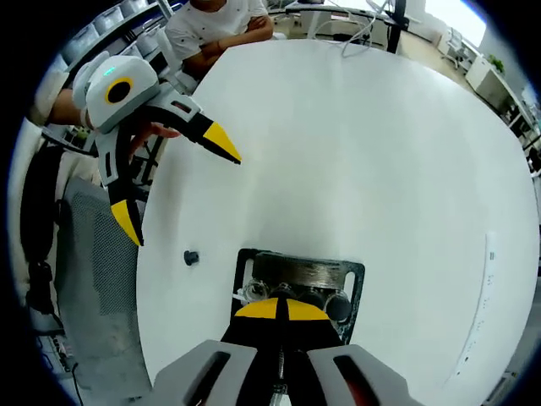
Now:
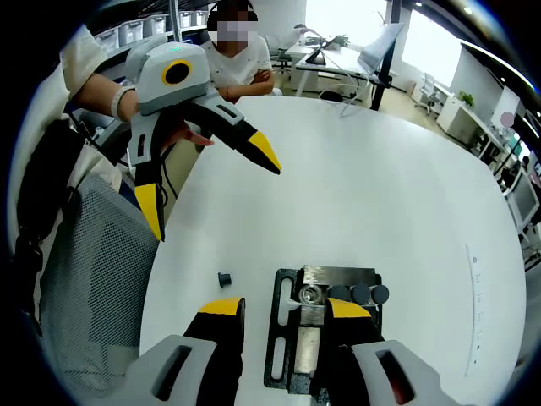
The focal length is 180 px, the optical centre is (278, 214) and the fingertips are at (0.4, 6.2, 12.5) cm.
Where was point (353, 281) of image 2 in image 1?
[315, 279]
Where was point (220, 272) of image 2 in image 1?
[188, 250]
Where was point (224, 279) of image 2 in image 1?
[191, 258]
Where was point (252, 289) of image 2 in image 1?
[220, 266]
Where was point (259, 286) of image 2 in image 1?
[225, 264]
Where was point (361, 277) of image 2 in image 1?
[325, 276]
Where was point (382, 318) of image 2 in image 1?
[356, 316]
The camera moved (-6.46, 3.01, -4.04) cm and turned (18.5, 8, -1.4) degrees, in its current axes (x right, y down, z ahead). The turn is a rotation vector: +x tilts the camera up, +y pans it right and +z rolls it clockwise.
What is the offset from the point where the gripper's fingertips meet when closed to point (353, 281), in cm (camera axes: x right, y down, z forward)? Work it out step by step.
In image 1: (315, 279)
Lens distortion: large, but it mostly cancels out here
With the camera's turn undone = (315, 279) rotated by (-18.5, -8, 1.4) degrees = (291, 355)
Shift in y = 355 - 281 = 74 px
Pixels from centre = 355 - 214 = 141 px
Depth = (focal length * move down - pixels from centre * move ahead) / shift = (180 * 3.01 - 141 * (-4.04)) / 74 = (541.8 - (-569.64)) / 74 = 1111.44 / 74 = 15.0 cm
Right of the camera ~ 7.1 cm
Down from the camera ~ 6.3 cm
From the fingertips = (right, down, depth) - fingertips = (7.1, 6.3, 15.0) - (0.4, 6.2, 12.5) = (6.7, 0.1, 2.5) cm
Would closing now pinch that exact spot? no
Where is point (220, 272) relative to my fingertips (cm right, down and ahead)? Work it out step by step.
In image 1: (188, 250)
Lens distortion: small
With the camera's turn undone = (188, 250) rotated by (-18.5, -8, 1.4) degrees = (136, 321)
Shift in x = 136 - 220 = -84 px
Pixels from centre = 136 - 278 = -142 px
Depth = (focal length * move right - pixels from centre * move ahead) / shift = (180 * (-6.46) - (-142) * (-4.04)) / (-84) = (-1162.8 - 573.68) / (-84) = -1736.48 / (-84) = 20.7 cm
Right of the camera ~ -7.2 cm
Down from the camera ~ 7.2 cm
From the fingertips = (right, down, depth) - fingertips = (-7.2, 7.2, 20.7) - (0.4, 6.2, 12.5) = (-7.6, 1.0, 8.2) cm
Would closing now pinch that exact spot? no
